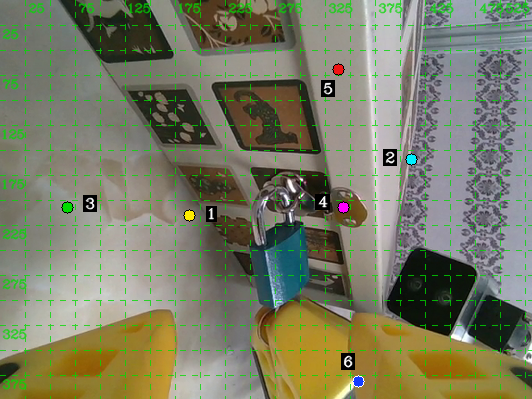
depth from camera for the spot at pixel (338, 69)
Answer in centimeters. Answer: 8.0 cm
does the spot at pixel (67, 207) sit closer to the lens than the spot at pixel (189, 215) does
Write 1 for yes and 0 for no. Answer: 1
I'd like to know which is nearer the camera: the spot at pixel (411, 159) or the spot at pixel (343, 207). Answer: the spot at pixel (343, 207)
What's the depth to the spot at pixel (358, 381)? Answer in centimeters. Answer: 8.7 cm
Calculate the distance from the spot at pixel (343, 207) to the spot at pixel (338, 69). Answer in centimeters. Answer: 5.0 cm
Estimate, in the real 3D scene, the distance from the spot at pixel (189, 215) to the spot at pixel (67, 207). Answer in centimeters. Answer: 6.3 cm
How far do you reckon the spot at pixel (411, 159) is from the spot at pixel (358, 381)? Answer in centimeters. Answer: 70.8 cm
